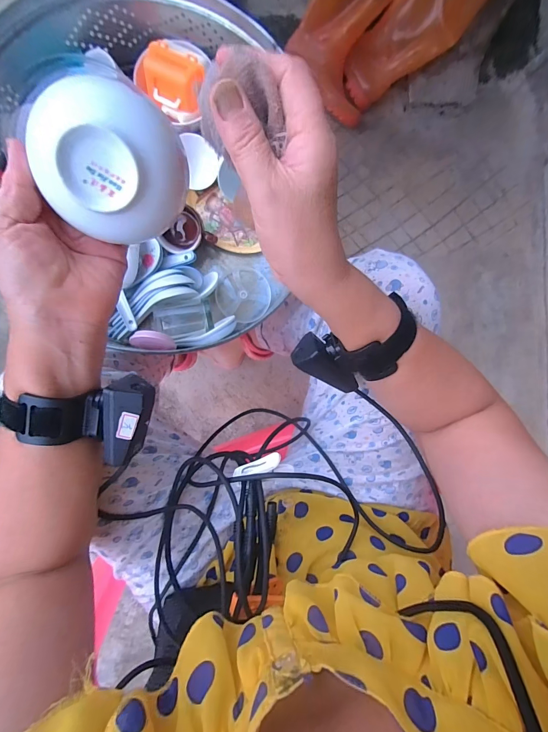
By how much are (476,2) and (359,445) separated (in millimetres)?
1031

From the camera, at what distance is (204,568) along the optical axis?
1.260 ft

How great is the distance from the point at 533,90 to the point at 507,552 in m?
1.38

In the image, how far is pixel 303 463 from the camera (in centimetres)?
42.6

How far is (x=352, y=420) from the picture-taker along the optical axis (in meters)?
0.38

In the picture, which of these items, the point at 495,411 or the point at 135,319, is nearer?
the point at 495,411

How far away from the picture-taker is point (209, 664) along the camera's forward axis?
0.21 meters

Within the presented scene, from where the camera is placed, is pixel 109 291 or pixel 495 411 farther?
pixel 495 411

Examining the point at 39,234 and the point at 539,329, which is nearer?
the point at 39,234

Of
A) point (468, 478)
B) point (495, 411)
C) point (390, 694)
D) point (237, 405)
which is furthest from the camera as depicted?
point (237, 405)

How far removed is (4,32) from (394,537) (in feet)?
2.28

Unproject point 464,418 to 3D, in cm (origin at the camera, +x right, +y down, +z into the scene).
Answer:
(16.7, 4.6, 29.1)

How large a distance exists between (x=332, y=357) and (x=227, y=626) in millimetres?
234

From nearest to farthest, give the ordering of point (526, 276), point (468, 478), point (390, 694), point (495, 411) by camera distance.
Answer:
point (390, 694)
point (468, 478)
point (495, 411)
point (526, 276)

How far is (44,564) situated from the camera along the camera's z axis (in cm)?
25.9

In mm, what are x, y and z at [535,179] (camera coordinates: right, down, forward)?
(786, -559, 997)

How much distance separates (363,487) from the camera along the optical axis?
15.52 inches

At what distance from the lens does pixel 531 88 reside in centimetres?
98.7

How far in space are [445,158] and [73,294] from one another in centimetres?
114.6

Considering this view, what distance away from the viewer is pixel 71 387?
24.6cm

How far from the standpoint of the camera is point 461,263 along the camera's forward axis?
3.223ft

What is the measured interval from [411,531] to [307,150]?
39.8 cm

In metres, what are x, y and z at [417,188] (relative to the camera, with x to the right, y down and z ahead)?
(0.414, -0.511, 0.955)
